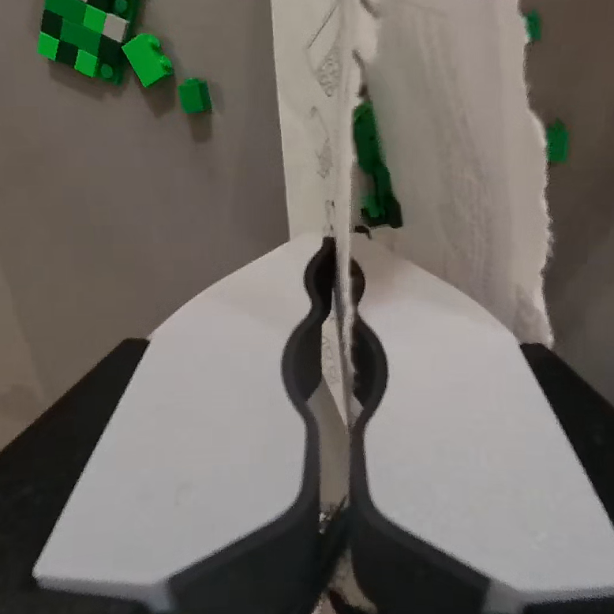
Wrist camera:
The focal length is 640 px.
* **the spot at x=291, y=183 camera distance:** 184 mm
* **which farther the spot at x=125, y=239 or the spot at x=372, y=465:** the spot at x=125, y=239
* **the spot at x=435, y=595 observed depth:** 69 mm
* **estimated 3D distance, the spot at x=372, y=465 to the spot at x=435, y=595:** 15 mm
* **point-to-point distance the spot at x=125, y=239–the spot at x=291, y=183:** 113 mm
